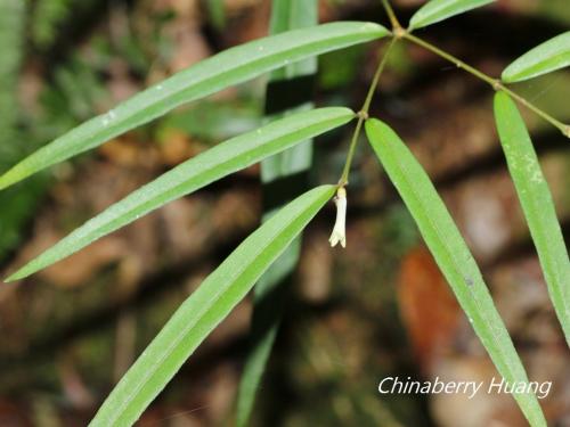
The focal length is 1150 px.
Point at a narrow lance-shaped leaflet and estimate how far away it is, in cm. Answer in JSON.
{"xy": [195, 179], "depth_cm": 23.8}
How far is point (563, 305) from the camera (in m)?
0.229
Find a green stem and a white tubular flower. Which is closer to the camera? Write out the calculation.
Green stem: at (364, 114), depth ~ 25.7 cm
White tubular flower: at (340, 219), depth ~ 23.2 cm
Depths: 23.2 < 25.7
Closer to the camera: white tubular flower
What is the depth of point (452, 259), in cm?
23.1
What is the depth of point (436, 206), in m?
0.236
